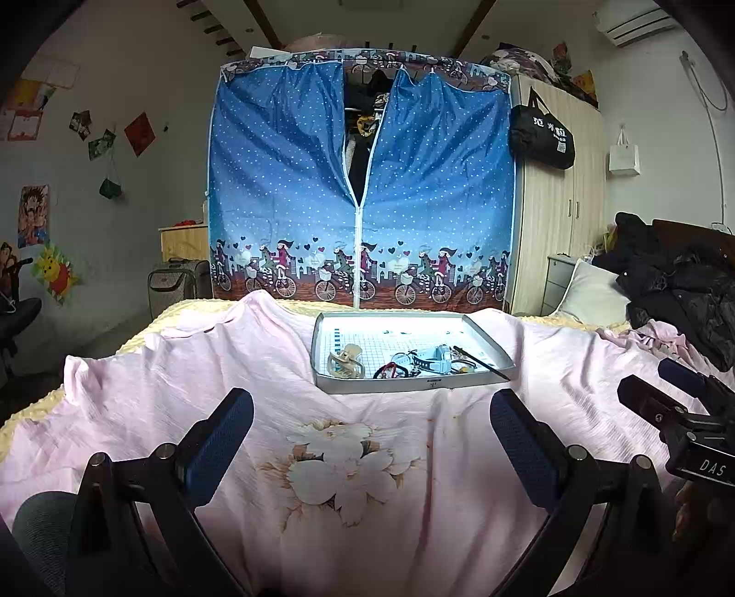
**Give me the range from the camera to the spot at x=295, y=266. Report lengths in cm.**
124.9 centimeters

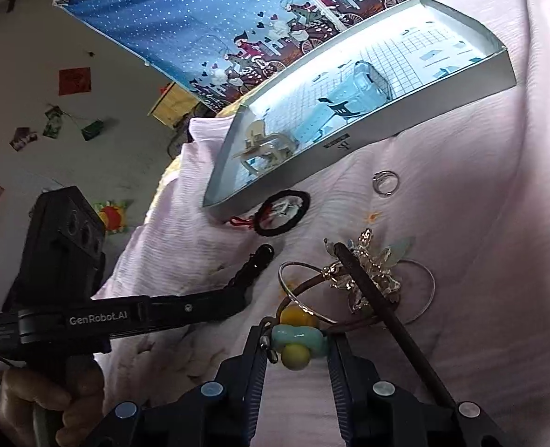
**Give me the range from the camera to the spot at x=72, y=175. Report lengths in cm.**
179.4 centimeters

